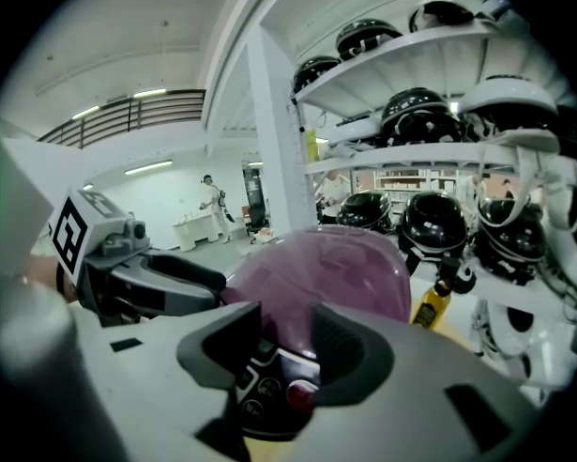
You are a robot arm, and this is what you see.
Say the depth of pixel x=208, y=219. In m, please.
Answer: 3.507 metres.
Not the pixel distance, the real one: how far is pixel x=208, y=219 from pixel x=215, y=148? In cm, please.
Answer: 204.9 centimetres.
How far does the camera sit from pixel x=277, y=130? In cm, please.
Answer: 68.9 centimetres.
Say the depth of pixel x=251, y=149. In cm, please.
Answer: 404.3 centimetres.
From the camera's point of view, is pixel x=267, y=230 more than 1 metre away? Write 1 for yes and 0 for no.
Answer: 1
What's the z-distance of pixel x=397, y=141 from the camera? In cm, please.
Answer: 37.8 centimetres.
